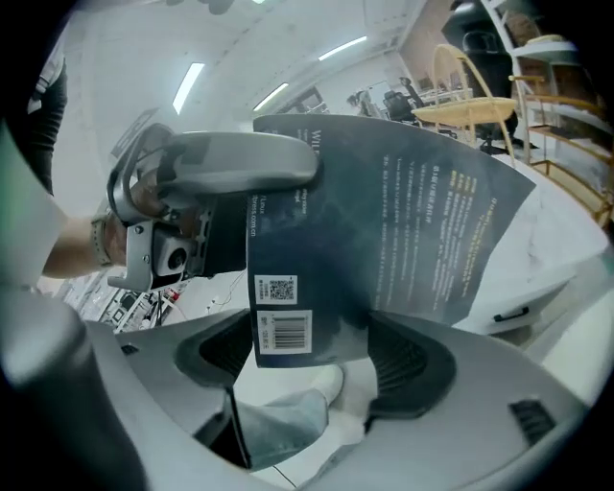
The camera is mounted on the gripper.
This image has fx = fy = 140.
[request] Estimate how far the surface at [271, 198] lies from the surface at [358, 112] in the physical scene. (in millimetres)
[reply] It's about 2883 mm.
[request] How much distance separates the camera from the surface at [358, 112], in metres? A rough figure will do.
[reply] Its depth is about 1.84 m.
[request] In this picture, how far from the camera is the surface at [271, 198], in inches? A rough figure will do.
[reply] Roughly 4 in from the viewpoint.
